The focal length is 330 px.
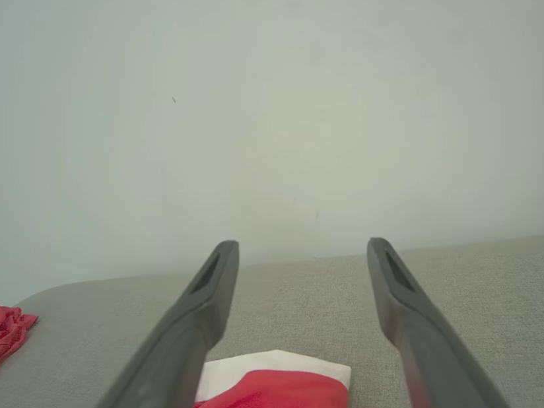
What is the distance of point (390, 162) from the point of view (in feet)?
1.618

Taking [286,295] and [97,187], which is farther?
[97,187]

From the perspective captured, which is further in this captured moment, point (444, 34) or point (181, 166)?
point (181, 166)

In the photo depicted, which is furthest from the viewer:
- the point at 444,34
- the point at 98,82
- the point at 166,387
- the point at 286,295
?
the point at 98,82

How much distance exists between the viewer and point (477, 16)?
393mm

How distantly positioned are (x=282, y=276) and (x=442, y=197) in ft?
0.936

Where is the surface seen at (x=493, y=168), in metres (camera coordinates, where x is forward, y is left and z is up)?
(0.444, -0.328, 0.055)

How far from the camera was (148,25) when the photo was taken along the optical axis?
0.547 meters

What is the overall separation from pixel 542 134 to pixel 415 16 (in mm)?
237

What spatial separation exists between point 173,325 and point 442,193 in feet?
1.644

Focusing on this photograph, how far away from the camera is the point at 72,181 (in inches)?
28.65

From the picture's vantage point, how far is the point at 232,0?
19.34 inches

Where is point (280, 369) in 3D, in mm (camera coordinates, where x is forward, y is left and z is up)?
(221, -6, -119)

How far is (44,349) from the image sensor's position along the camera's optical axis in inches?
16.61

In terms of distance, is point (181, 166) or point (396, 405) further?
point (181, 166)

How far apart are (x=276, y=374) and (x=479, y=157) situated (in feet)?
1.395

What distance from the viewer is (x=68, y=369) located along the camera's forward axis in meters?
0.363

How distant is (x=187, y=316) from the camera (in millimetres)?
81

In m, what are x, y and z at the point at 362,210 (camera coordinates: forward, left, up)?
(0.538, -0.154, -0.011)

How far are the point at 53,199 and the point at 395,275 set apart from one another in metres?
0.855

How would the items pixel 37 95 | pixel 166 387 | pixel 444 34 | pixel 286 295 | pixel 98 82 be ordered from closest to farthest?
pixel 166 387
pixel 286 295
pixel 444 34
pixel 98 82
pixel 37 95

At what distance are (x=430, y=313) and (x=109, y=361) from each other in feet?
1.246

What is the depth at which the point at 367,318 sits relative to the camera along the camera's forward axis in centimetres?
29.0
